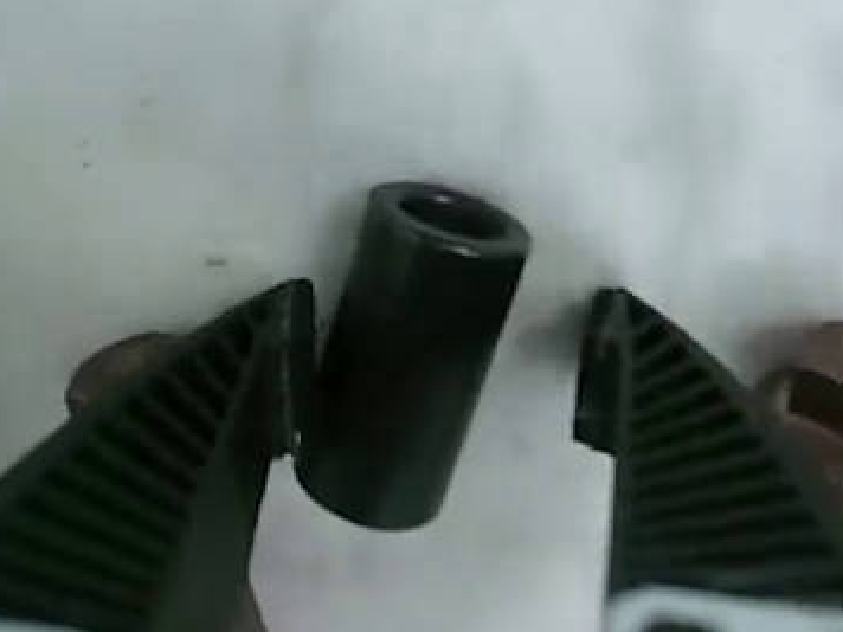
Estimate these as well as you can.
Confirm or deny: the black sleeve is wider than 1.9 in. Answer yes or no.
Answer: no
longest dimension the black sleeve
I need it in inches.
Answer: 1.7 in
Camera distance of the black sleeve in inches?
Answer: 4.9 in
